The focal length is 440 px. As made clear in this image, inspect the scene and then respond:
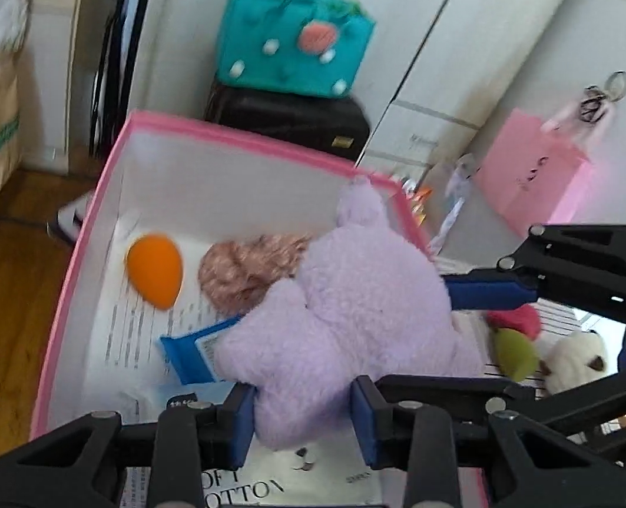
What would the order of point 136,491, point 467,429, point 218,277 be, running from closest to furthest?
point 467,429 → point 136,491 → point 218,277

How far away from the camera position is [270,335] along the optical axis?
14.7 cm

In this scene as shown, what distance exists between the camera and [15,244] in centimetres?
97.2

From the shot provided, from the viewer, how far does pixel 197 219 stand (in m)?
0.324

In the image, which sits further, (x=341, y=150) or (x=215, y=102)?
(x=341, y=150)

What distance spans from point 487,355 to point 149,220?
32.9 centimetres

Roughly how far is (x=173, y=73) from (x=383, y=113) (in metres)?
0.579

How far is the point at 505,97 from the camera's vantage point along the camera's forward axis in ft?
3.952

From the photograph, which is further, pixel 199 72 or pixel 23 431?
pixel 199 72

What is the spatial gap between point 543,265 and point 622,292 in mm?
37

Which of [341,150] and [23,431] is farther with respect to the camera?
[341,150]

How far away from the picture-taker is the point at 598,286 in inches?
5.98

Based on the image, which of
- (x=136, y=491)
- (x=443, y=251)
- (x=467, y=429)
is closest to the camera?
(x=467, y=429)

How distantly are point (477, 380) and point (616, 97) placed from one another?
1.068 meters

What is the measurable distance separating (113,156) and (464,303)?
199 millimetres

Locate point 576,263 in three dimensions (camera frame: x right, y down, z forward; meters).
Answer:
(0.119, 0.002, 0.173)

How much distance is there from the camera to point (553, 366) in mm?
383

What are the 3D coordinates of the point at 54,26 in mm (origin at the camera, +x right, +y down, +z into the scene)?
(-640, -587, 856)

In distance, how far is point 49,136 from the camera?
108.5cm

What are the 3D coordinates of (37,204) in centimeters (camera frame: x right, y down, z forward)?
(-78.7, -15.5, 107.9)

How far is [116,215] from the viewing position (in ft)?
0.967

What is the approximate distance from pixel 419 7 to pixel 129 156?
37.54 inches

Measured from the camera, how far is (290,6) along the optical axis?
2.395 feet
